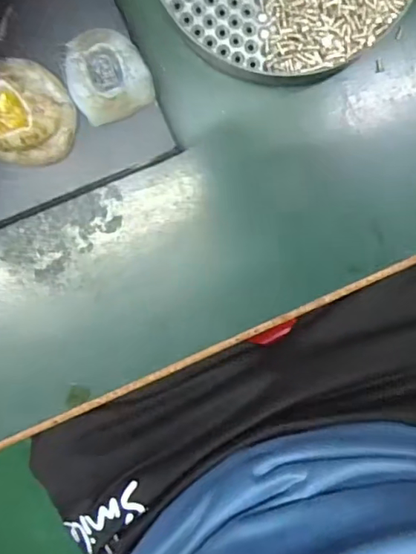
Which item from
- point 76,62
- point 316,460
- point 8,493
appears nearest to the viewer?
point 76,62

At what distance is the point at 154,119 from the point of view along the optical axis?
0.208 m

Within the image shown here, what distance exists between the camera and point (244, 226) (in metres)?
0.313

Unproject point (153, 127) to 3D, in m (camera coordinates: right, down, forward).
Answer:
(-0.022, -0.062, 0.209)

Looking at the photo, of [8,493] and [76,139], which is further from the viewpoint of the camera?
[8,493]

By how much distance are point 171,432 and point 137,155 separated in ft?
0.973

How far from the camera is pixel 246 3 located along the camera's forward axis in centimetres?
20.8

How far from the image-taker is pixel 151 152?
0.212m

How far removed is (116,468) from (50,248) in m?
0.270

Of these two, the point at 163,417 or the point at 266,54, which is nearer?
the point at 266,54

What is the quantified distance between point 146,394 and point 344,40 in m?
0.331

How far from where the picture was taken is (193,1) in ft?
0.684

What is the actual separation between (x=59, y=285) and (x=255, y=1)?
15.4 cm

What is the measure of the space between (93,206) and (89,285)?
37 mm

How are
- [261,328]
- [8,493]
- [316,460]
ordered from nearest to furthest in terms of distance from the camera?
[261,328] < [316,460] < [8,493]

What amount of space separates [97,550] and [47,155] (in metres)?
0.382

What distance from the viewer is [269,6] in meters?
0.206

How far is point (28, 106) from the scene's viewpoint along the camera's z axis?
0.198 metres

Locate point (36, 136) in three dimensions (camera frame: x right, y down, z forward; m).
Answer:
(-0.067, -0.055, 0.201)

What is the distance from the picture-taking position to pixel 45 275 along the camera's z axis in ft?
0.802

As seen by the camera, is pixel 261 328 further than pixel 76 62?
Yes

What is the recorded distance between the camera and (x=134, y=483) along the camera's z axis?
441mm

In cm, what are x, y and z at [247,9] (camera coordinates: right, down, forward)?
(1.7, -11.3, 20.8)
